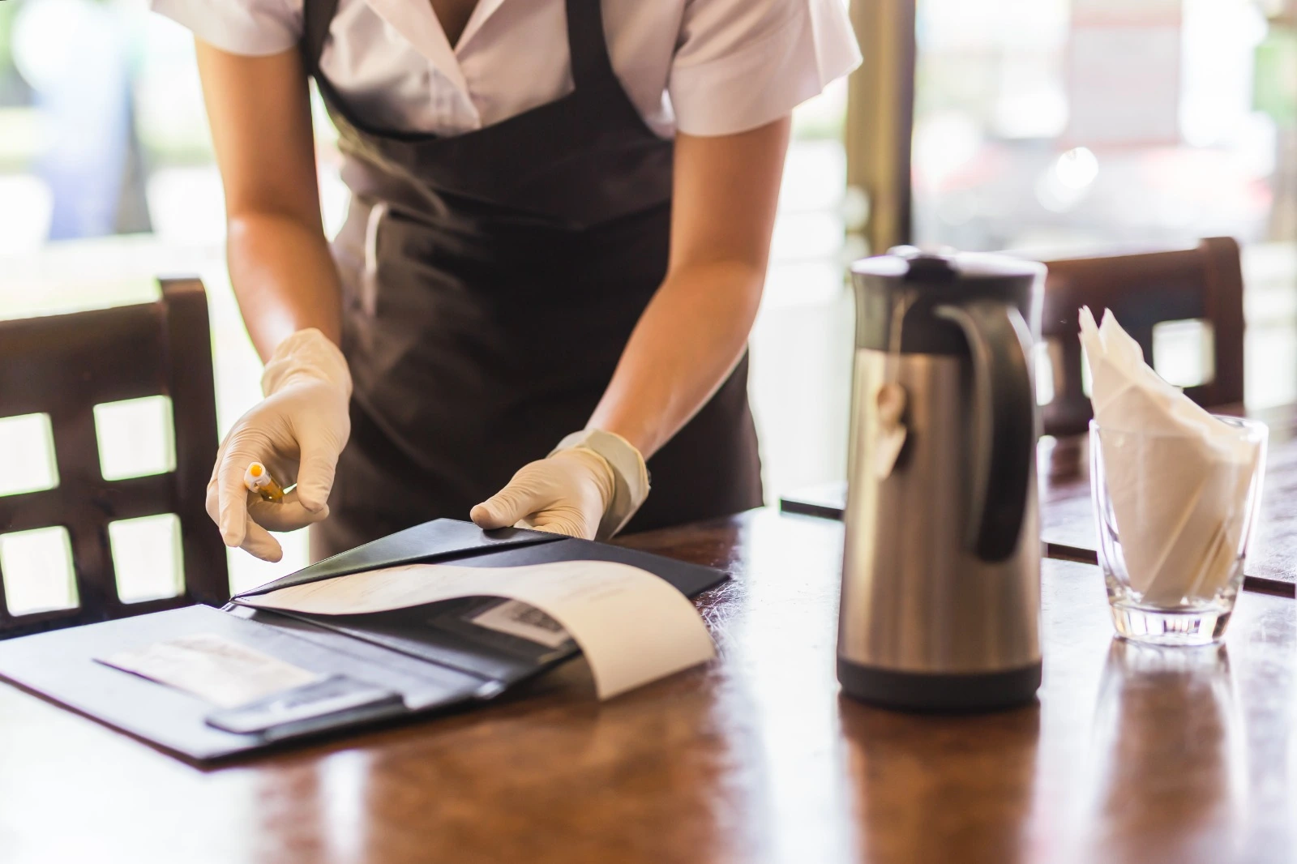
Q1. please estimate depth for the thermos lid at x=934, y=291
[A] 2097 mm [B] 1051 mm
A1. [B] 1051 mm

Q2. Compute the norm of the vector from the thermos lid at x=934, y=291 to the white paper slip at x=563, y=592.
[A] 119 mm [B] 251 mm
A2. [B] 251 mm

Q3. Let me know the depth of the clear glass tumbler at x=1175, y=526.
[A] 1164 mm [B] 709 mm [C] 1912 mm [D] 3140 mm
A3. [A] 1164 mm

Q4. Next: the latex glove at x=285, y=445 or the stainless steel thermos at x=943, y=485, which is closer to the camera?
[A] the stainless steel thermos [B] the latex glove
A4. [A] the stainless steel thermos

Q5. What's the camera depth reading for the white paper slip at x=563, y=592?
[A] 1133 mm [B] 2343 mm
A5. [A] 1133 mm

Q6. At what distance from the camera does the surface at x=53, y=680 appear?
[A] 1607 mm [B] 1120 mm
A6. [B] 1120 mm

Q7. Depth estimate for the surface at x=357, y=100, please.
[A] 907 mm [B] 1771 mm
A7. [B] 1771 mm

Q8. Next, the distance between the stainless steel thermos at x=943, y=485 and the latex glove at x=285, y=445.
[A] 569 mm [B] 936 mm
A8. [A] 569 mm

